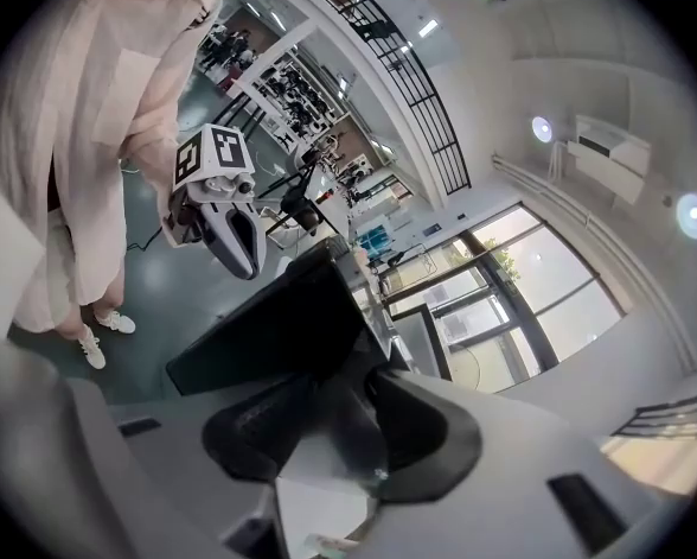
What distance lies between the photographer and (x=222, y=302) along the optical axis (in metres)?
1.157

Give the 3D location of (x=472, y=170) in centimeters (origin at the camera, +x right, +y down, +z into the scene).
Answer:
(346.4, -304.5, 401.5)

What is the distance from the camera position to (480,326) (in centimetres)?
282.7

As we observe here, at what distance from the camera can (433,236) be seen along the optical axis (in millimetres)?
4286

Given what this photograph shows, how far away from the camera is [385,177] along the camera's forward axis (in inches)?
260.44

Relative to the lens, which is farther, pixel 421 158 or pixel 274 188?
pixel 421 158

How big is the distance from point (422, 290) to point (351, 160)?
19.951ft

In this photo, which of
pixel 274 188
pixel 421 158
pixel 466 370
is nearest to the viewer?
pixel 274 188

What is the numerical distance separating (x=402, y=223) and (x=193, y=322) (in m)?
5.327

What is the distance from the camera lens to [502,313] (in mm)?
2692

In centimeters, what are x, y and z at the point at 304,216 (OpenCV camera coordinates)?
(-47.2, -67.3, 182.7)

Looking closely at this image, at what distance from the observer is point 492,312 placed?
281.8cm

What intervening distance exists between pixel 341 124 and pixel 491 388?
8.767m

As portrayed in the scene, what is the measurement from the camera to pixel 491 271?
3165 millimetres

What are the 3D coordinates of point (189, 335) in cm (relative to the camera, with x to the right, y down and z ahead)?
(-99.4, 34.7, 86.3)

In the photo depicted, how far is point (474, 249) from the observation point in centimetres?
365.2

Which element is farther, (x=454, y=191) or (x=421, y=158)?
(x=454, y=191)

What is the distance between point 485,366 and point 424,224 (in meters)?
3.696

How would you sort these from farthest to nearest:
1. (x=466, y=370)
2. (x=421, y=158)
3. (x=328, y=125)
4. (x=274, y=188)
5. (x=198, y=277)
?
(x=421, y=158), (x=328, y=125), (x=466, y=370), (x=274, y=188), (x=198, y=277)

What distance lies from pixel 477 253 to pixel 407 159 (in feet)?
10.232

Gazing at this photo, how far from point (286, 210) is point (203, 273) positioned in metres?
0.940

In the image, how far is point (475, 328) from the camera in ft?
9.427
